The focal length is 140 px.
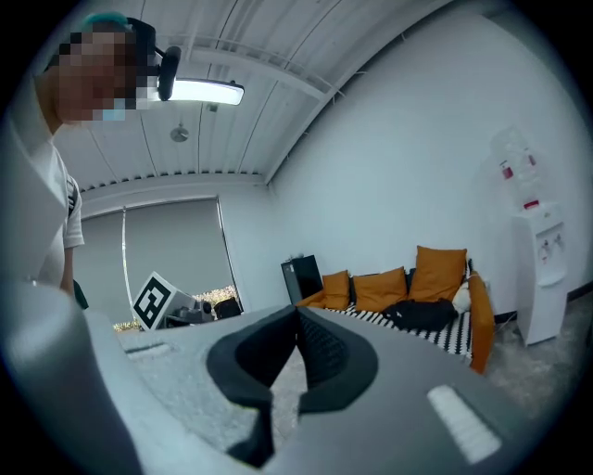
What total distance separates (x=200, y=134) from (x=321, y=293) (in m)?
2.611

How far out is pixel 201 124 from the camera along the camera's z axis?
1.238 metres

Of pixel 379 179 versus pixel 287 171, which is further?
pixel 287 171

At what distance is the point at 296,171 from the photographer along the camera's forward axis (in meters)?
2.104

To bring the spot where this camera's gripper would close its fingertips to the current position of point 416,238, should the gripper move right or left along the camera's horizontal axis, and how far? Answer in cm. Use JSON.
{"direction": "right", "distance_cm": 102.0}

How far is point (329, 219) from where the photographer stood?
173.7 cm

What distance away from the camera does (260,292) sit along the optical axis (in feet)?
6.946

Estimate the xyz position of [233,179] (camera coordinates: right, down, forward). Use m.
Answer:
(-1.207, -1.062, 2.364)

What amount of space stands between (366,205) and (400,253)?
57.6cm

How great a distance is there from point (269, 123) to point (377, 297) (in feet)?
7.992

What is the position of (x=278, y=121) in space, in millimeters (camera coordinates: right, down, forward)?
(-270, -1594, 1618)

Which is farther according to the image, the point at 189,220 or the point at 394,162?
the point at 189,220

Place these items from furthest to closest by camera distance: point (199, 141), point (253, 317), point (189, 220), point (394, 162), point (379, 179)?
point (189, 220) → point (199, 141) → point (379, 179) → point (394, 162) → point (253, 317)

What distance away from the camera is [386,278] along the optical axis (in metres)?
1.081

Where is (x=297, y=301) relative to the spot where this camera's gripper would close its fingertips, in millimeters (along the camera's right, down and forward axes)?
(8, 862, 1768)

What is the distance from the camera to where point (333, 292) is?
5.129 feet

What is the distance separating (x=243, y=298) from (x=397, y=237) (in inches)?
84.85

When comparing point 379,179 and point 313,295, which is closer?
point 379,179

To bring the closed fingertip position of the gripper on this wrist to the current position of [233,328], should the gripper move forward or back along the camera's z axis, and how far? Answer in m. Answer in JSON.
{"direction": "back", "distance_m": 0.038}

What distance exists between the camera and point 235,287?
2.041 metres

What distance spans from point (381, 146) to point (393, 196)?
502 mm

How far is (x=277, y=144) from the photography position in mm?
2035

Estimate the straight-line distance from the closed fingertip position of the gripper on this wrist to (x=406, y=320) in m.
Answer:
1.030

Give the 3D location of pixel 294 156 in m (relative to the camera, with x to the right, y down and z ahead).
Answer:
(-0.059, -1.314, 2.106)

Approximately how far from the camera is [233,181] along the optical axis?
7.761ft

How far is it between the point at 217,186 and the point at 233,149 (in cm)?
74.4

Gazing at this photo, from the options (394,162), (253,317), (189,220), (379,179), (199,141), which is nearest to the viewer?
(253,317)
